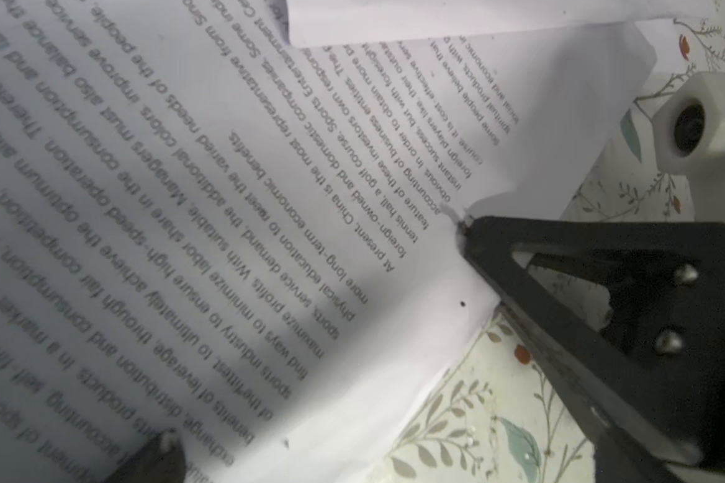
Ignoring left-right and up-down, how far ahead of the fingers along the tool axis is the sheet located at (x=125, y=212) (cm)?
About 2.5 centimetres.
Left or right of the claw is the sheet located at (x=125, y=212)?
Should be left.
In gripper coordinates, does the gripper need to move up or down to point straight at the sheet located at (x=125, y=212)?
Move the gripper up.
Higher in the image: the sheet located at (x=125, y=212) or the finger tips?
The sheet located at (x=125, y=212) is higher in the image.
